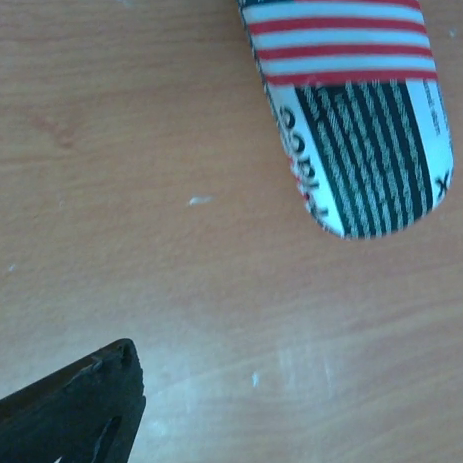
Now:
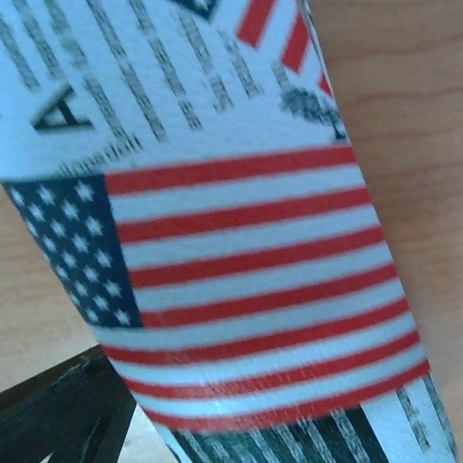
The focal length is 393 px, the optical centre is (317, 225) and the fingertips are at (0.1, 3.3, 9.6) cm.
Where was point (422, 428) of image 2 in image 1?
[436, 116]
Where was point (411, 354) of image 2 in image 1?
[430, 62]
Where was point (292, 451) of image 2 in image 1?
[368, 104]
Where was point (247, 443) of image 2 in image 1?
[343, 94]
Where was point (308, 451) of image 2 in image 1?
[377, 106]
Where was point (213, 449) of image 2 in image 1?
[322, 99]
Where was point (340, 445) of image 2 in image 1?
[394, 107]
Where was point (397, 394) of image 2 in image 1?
[423, 84]
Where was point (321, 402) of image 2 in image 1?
[386, 72]
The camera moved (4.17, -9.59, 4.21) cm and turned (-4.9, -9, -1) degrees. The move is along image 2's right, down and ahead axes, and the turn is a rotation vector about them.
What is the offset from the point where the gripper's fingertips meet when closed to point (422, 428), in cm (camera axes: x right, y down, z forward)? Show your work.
In image 1: (436, 116)
Lens distortion: small
With the camera's turn undone = (436, 116) rotated by (4.9, 9, 1) degrees = (515, 73)
Parallax in y = 73 − 428 = -355 px
Pixels from centre = 73 − 225 = -152 px
Depth = (focal length × move down − pixels from centre × move ahead) / parallax = (393 × (-9.59) − (-152) × 4.21) / (-355) = (-3768.87 − (-639.92)) / (-355) = -3128.95 / (-355) = 8.8 cm
Right of the camera = (x − centre x) × depth / focal length = (422 − 317) × 8.8 / 393 = 2.4 cm
Down from the camera = (y − centre y) × depth / focal length = (428 − 225) × 8.8 / 393 = 4.5 cm
Offset = (right, down, depth) − fingertips = (2.4, 4.5, 8.8) − (0.1, 3.3, 9.6) = (2.3, 1.2, -0.8) cm
Between the fingers? maybe
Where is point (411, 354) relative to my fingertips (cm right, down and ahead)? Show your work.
In image 1: (430, 62)
Lens distortion: small
With the camera's turn undone = (430, 62) rotated by (4.9, 9, 1) degrees = (511, 12)
Parallax in y = 12 − 354 = -342 px
Pixels from centre = 12 − 225 = -213 px
Depth = (focal length × move down − pixels from centre × move ahead) / parallax = (393 × (-9.59) − (-213) × 4.21) / (-342) = (-3768.87 − (-896.73)) / (-342) = -2872.14 / (-342) = 8.4 cm
Right of the camera = (x − centre x) × depth / focal length = (411 − 317) × 8.4 / 393 = 2.0 cm
Down from the camera = (y − centre y) × depth / focal length = (354 − 225) × 8.4 / 393 = 2.8 cm
Offset = (right, down, depth) − fingertips = (2.0, 2.8, 8.4) − (0.1, 3.3, 9.6) = (1.9, -0.5, -1.2) cm
Between the fingers? yes
